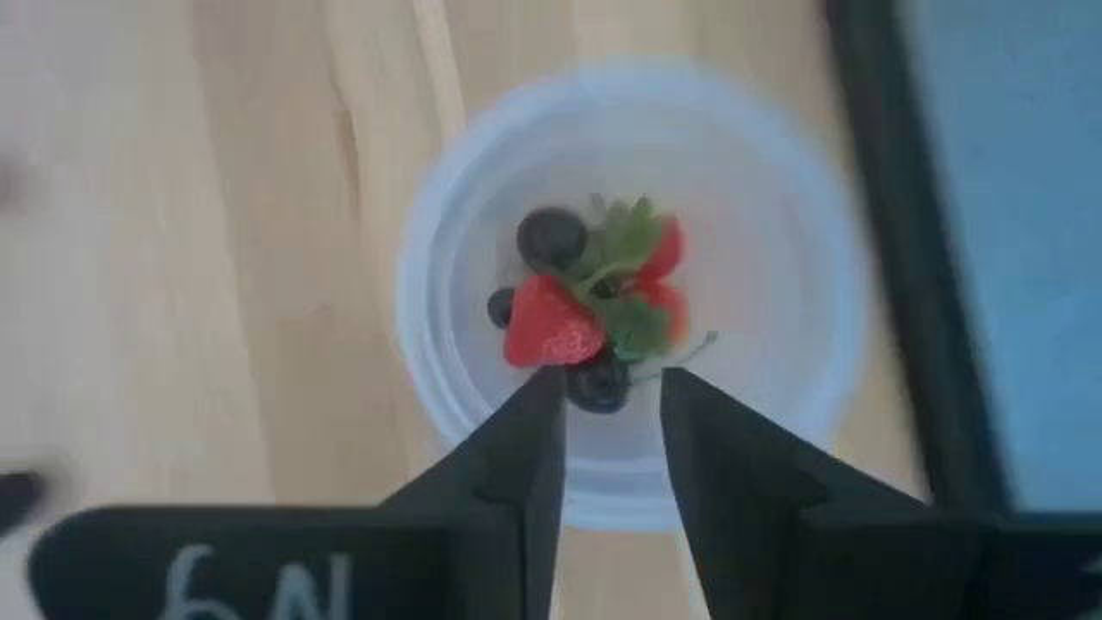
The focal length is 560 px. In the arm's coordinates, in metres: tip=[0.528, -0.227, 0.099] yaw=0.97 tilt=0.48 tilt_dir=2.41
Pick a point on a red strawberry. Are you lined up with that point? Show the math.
Red strawberry: pixel (557, 334)
Where the gripper would land: (557, 386)
Gap right in the image: about -0.004 m
Gap up in the image: about 0.017 m
Image right, in the arm's axes = (cos(yaw), sin(yaw)) = (cos(0.97), sin(0.97)) = (0.565, 0.825)
Image up, in the arm's axes = (-sin(yaw), cos(yaw)) = (-0.825, 0.565)
Move = gap right * image right + gap up * image up = -0.004 * (0.565, 0.825) + 0.017 * (-0.825, 0.565) = (-0.016, 0.006) m
New position = tip + move = (0.528, -0.227) + (-0.016, 0.006) = (0.512, -0.221) m
Distance to move = sqrt((-0.016)^2 + 0.006^2) = 0.017 m
Lined up (within 0.02 m)? 0.017 < 0.02, so yes
